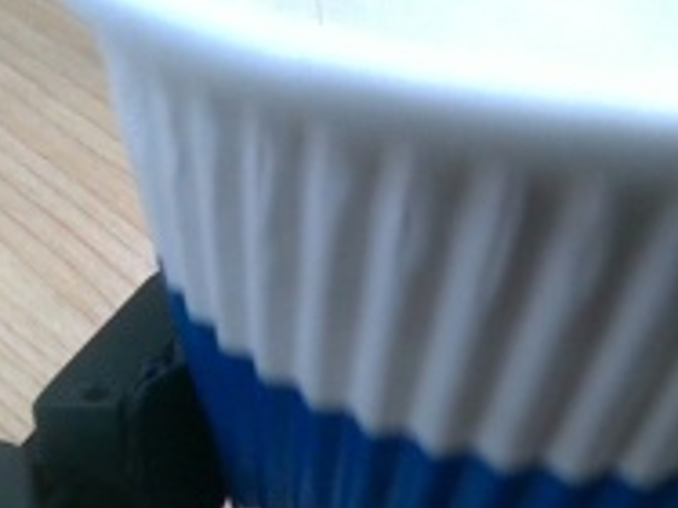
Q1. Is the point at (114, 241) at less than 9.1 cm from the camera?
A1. No.

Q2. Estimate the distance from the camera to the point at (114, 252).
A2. 17.2 cm.

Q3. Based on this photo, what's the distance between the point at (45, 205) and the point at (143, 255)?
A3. 2.9 cm.

